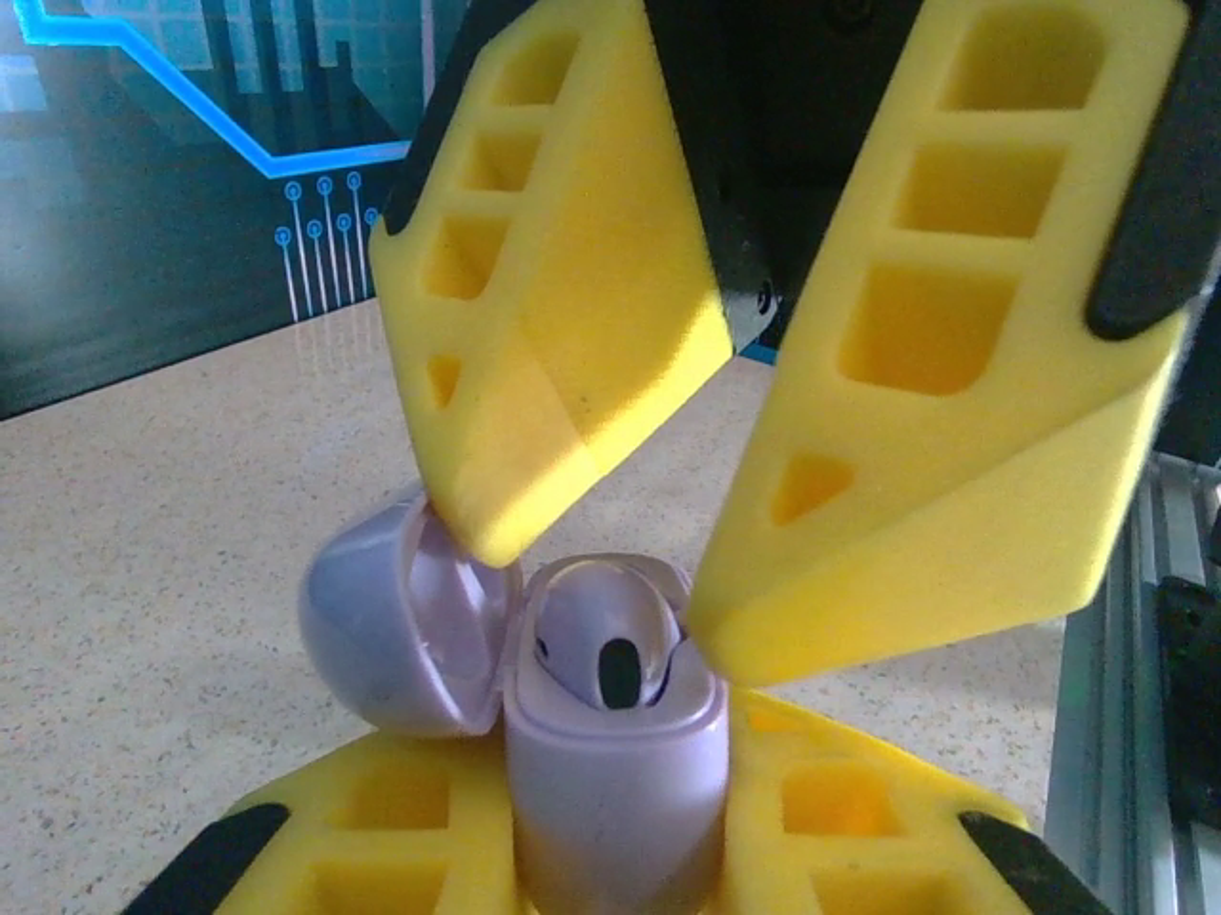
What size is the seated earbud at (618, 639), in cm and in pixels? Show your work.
Actual span ~ 1.2 cm
Opposite edges: (539, 611), (670, 657)
Span in pixels = sqrt((670 - 539)**2 + (657 - 611)**2) = 139 px
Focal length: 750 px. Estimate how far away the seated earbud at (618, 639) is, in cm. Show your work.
Distance from the camera = focal length * actual span / span in pixels = 750 * 1.2 / 139 = 6.5 cm
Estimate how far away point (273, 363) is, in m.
0.663
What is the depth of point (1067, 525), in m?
0.053
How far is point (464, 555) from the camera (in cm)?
7.2
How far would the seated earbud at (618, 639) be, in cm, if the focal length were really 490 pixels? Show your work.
Distance from the camera = focal length * actual span / span in pixels = 490 * 1.2 / 139 = 4.2 cm
